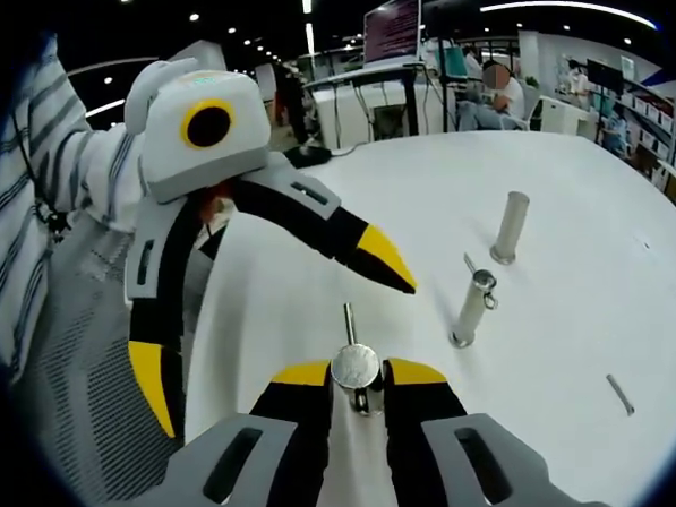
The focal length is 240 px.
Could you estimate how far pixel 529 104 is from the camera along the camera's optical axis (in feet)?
4.123

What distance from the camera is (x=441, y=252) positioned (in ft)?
0.677

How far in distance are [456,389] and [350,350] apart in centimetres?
8.4

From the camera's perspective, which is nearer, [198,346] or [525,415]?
[525,415]

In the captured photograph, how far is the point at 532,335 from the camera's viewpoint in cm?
12.4

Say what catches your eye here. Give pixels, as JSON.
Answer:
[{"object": "loose cotter pin", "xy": [619, 394]}]

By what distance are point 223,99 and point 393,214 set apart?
216 millimetres

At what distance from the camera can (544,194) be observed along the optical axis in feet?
0.797

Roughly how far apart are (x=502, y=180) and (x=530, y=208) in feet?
0.254

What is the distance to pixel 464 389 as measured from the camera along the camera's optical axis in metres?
0.116

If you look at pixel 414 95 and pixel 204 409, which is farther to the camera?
pixel 414 95

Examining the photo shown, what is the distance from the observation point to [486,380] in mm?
115

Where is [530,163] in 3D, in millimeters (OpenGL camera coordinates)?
(355, 170, -317)

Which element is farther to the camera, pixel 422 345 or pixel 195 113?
pixel 422 345

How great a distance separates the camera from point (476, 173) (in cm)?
30.8

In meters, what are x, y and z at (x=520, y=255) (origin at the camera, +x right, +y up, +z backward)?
(0.173, -0.001, -0.181)

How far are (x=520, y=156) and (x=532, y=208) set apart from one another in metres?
0.210

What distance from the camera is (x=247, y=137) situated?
111 mm
